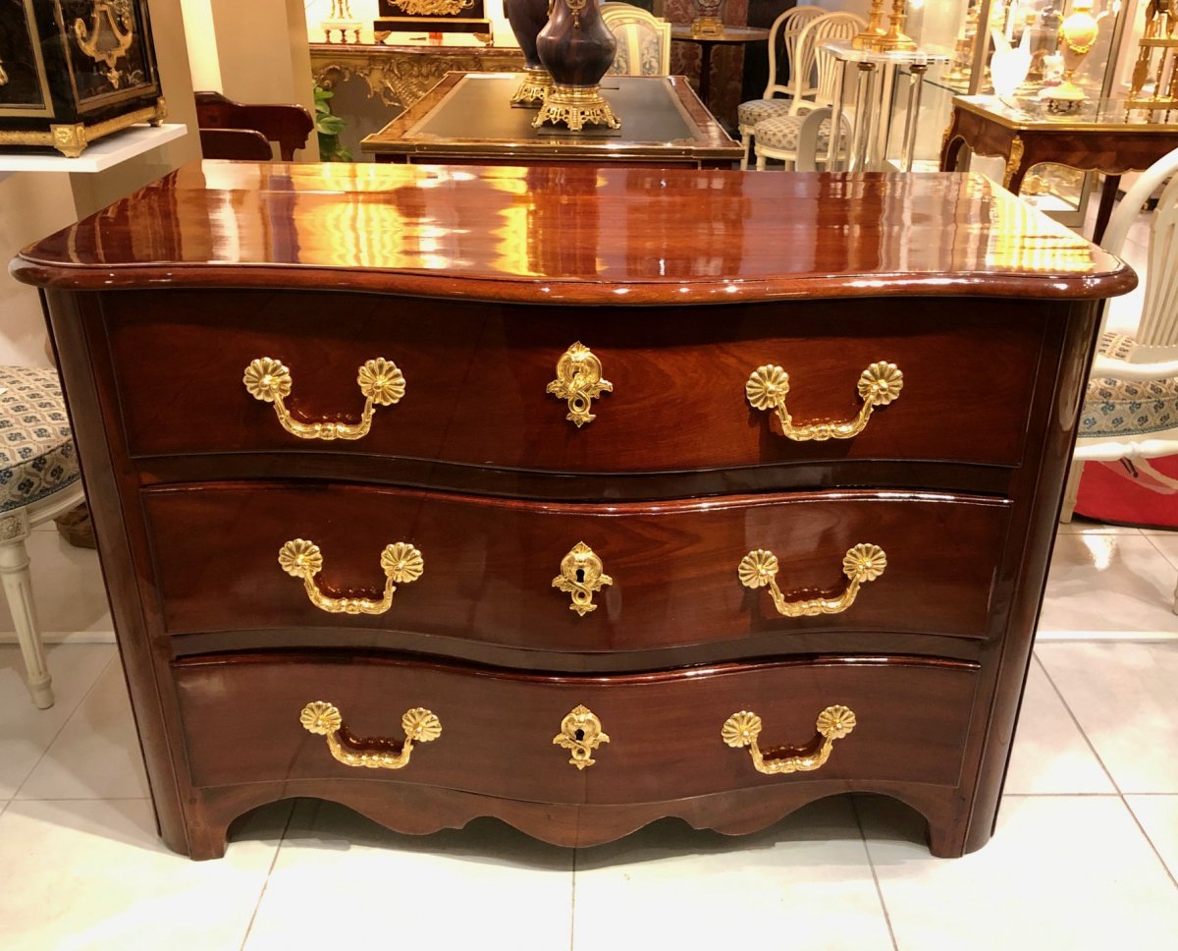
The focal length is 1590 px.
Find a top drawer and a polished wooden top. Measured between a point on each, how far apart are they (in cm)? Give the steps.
Top drawer: pixel (519, 367), depth ≈ 182.5 cm
Polished wooden top: pixel (571, 236), depth ≈ 192.3 cm
Difference in the image plane ≈ 17.6 cm
Depth difference = 192.3 - 182.5 = 9.8 cm
Total distance = sqrt(difference in the image plane^2 + depth difference^2) = sqrt(17.6^2 + 9.8^2) = 20.1 cm
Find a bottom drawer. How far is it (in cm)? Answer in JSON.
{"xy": [538, 706], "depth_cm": 202.9}
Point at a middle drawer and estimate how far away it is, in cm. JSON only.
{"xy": [572, 565], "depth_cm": 191.5}
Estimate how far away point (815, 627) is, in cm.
201.4
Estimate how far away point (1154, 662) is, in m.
2.691
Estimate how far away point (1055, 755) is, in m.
2.440
